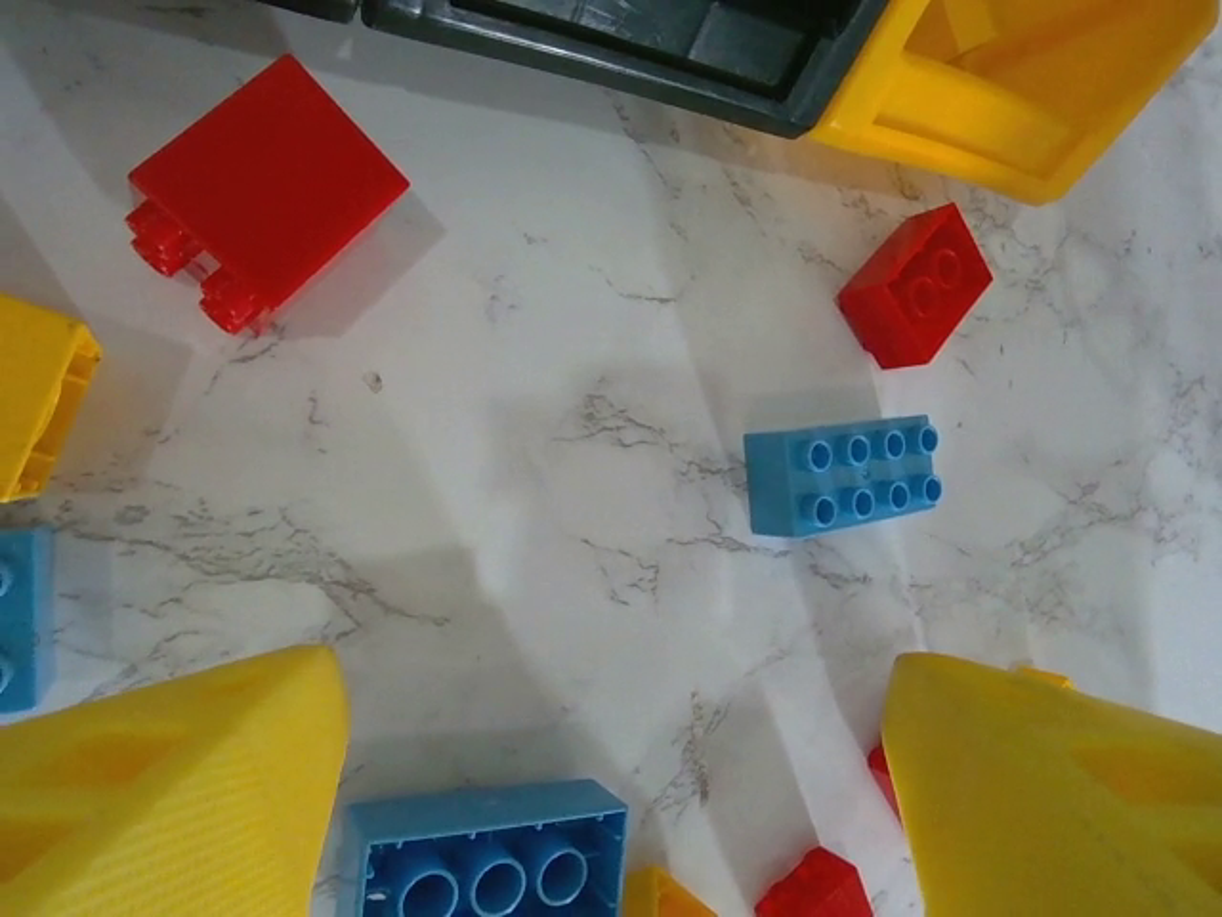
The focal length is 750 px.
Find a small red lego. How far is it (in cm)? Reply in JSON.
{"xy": [923, 281], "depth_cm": 24.1}
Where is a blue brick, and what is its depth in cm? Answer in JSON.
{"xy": [821, 478], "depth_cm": 22.0}
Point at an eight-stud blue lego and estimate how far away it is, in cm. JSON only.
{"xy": [31, 543], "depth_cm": 12.8}
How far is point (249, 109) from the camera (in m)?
0.14
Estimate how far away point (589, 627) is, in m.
0.20
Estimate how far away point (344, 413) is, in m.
0.17
